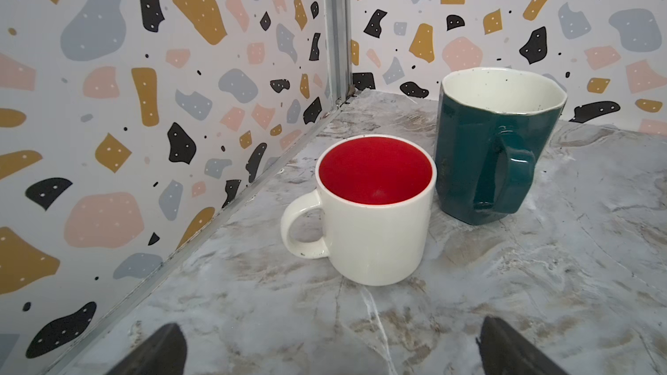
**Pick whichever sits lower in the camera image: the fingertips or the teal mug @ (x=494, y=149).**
the fingertips

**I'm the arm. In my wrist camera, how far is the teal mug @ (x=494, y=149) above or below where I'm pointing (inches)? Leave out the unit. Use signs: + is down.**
-0.2

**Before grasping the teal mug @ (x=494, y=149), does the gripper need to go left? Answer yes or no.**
no

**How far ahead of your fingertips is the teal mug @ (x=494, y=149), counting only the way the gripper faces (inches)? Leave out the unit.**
5.1

